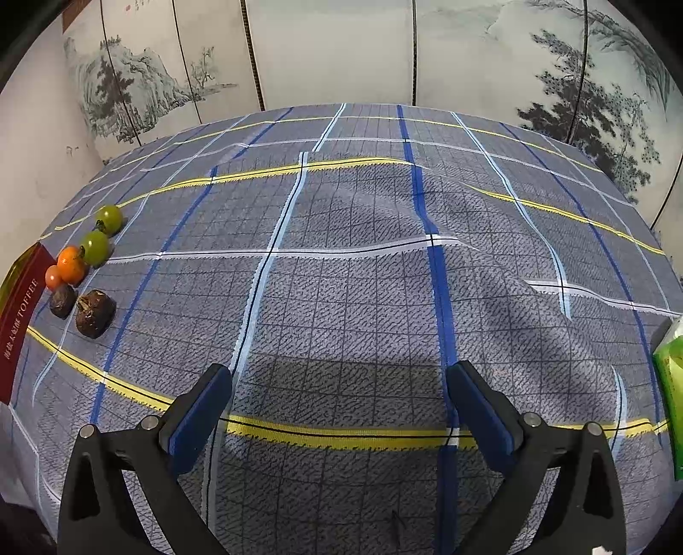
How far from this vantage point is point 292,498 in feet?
0.256

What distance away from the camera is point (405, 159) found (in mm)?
242

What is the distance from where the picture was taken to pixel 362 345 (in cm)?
12.4

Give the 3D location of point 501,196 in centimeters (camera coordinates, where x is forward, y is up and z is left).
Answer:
(19.8, 8.6, -14.9)

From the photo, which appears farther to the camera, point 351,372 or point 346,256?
point 346,256

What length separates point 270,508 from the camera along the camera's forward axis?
0.075m

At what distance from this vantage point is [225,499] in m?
0.077

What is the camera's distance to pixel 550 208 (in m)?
0.188

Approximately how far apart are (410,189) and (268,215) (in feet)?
0.376

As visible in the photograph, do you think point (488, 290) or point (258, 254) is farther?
point (258, 254)

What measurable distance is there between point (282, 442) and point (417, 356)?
2.85 inches

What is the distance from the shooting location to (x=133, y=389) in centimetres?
11.1

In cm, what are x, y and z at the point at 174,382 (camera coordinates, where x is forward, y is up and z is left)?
(11.5, -5.0, 9.0)

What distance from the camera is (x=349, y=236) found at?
0.168 metres

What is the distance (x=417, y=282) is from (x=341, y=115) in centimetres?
35.6

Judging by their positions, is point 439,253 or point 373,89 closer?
point 439,253

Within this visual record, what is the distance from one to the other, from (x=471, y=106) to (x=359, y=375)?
814mm
